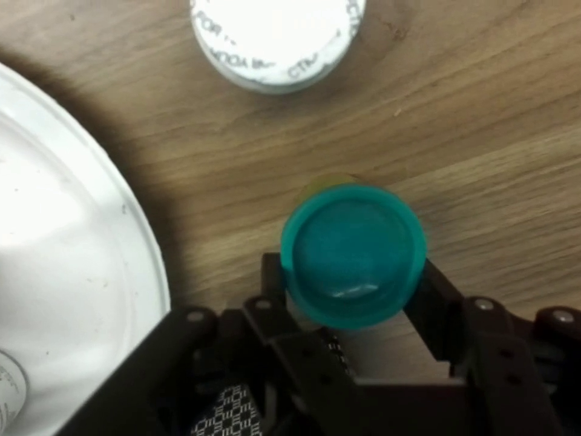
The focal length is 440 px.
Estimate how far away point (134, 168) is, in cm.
19.5
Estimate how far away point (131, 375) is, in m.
0.095
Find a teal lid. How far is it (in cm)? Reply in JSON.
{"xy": [353, 257], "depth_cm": 16.3}
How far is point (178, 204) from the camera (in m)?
0.201
